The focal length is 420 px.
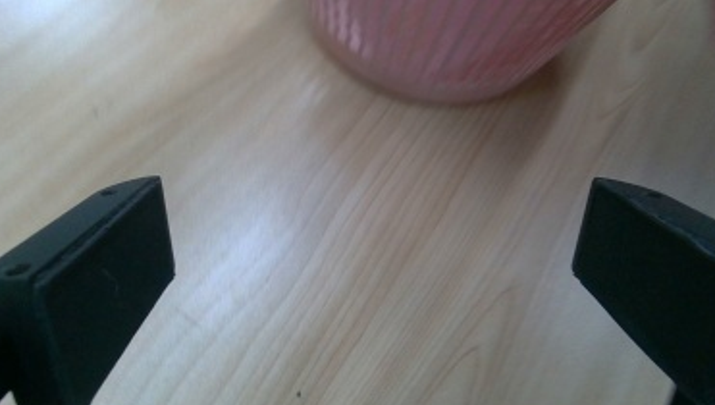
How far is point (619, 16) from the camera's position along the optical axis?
32.0cm

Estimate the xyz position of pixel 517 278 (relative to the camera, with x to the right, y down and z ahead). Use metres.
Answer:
(0.092, 0.044, 0.243)

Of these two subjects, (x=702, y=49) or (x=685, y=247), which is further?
(x=702, y=49)

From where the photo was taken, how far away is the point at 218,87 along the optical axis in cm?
26.3

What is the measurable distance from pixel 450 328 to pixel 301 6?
9.21 inches

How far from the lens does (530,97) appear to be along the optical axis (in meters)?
0.286

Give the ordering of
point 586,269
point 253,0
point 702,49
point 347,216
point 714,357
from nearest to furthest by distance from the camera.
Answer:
point 714,357
point 586,269
point 347,216
point 253,0
point 702,49

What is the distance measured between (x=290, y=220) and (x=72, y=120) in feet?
0.478

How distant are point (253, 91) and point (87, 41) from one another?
0.114 metres

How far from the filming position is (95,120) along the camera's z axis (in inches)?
9.72

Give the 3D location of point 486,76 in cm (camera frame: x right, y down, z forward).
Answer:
(7.4, -7.3, 24.2)

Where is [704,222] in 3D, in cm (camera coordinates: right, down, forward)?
(5.6, 0.3, 6.9)

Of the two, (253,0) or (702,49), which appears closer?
(253,0)

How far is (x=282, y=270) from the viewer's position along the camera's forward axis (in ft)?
0.756

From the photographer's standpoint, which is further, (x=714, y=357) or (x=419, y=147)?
(x=419, y=147)

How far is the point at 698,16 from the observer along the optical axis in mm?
327

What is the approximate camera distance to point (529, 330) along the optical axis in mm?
233

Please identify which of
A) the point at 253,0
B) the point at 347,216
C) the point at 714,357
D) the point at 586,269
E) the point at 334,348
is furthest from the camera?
the point at 253,0

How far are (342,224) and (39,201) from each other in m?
0.170

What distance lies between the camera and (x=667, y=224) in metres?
0.069

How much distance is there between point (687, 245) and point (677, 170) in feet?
0.879

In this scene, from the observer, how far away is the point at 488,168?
265 millimetres

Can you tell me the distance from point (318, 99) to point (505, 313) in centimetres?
17.0
